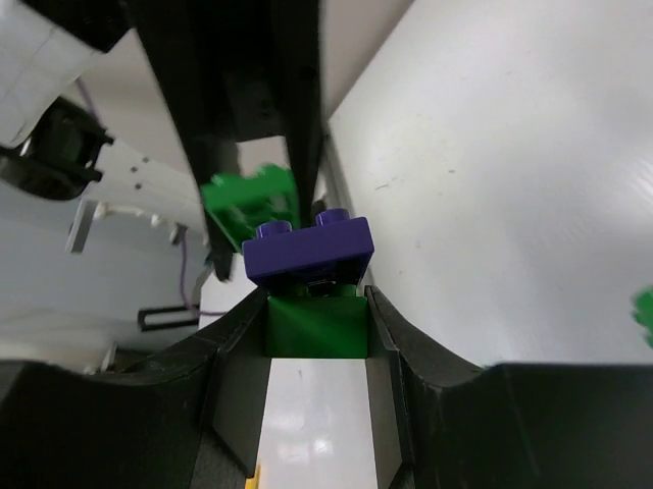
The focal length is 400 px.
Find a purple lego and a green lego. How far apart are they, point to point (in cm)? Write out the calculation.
Purple lego: at (330, 252), depth ≈ 9.7 cm
Green lego: at (241, 203), depth ≈ 14.1 cm
Gap across the image ≈ 3.6 cm
Depth gap = 14.1 − 9.7 = 4.4 cm
Distance = √(gap across the image² + depth gap²) = √(3.6² + 4.4²) = 5.7 cm
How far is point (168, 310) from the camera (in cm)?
159.3
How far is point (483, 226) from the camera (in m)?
0.403
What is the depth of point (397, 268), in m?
0.493
